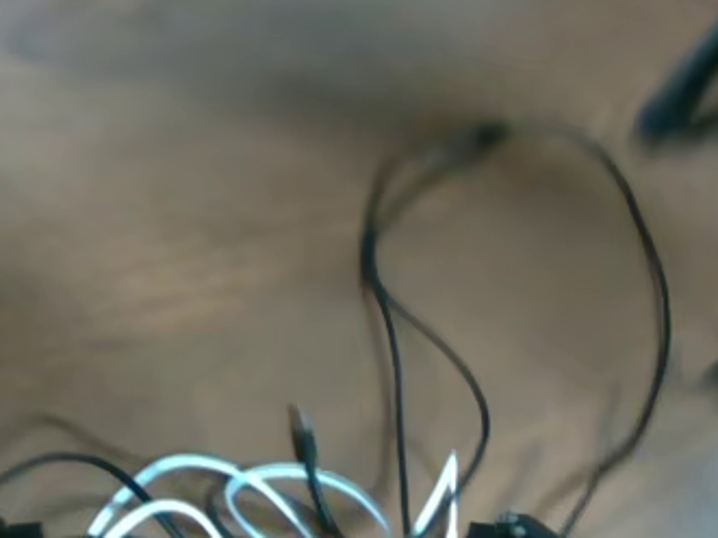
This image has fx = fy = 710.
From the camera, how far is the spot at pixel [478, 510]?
0.45 meters

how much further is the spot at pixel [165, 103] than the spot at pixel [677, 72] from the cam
0.28 meters

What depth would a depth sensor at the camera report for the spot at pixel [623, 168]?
0.66 meters

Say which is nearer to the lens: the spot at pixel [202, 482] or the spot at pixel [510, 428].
the spot at pixel [202, 482]

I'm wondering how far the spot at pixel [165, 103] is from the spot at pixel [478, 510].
0.36 meters

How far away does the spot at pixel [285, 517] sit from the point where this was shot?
0.40 meters

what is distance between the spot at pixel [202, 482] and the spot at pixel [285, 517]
0.05 meters

